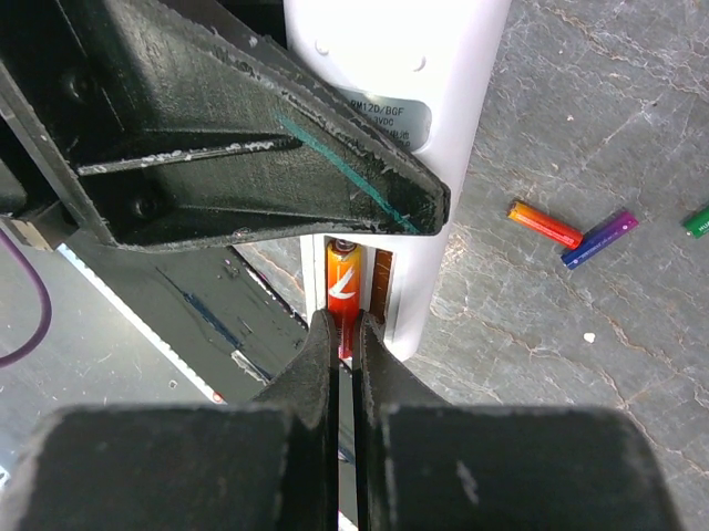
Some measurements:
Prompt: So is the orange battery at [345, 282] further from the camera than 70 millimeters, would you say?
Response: yes

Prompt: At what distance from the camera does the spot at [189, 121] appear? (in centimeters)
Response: 9 centimeters

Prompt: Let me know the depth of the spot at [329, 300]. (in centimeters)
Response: 14 centimeters

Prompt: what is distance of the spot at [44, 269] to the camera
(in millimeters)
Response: 379 millimeters

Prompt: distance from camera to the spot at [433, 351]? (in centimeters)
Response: 31 centimeters

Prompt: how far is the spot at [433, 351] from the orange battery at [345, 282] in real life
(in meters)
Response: 0.20 meters

